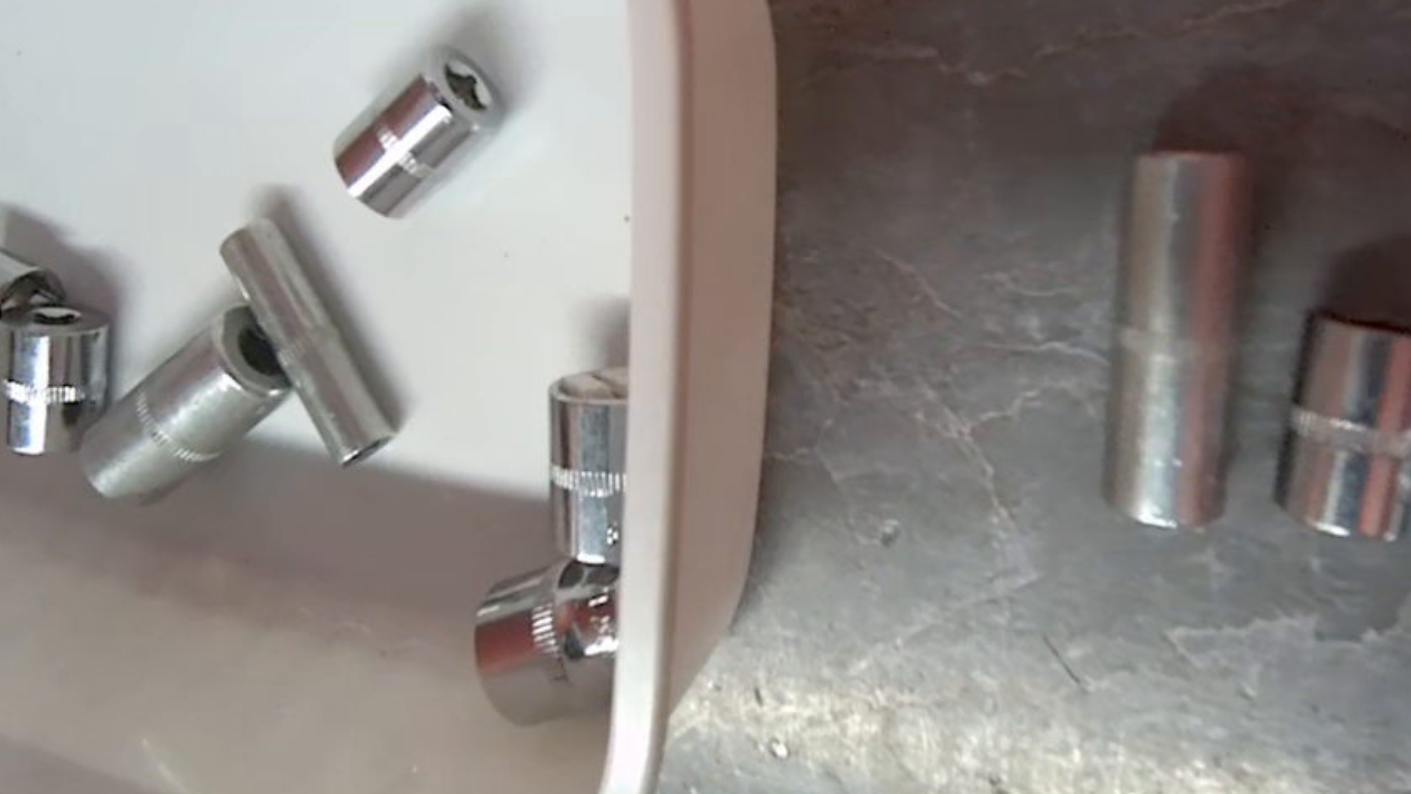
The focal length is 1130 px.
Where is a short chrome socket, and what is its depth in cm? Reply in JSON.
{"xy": [1363, 403], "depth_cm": 14.4}
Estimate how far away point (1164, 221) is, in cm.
15.0
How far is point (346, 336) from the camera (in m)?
0.221
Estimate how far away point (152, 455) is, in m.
0.229
